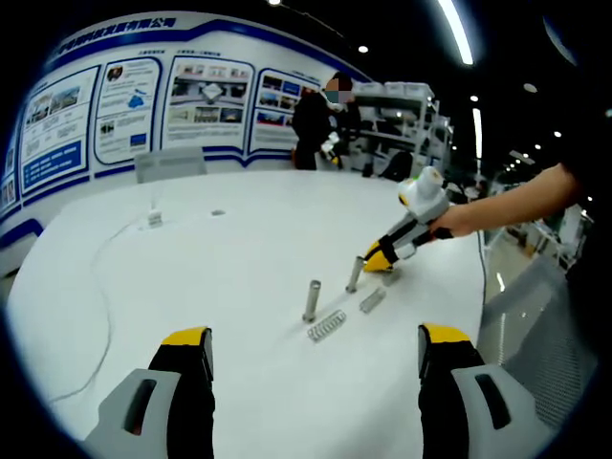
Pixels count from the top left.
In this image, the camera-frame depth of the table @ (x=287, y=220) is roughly 510 mm.
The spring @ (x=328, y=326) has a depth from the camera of 224 mm.
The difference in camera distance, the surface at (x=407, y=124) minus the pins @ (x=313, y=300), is 1783 mm.
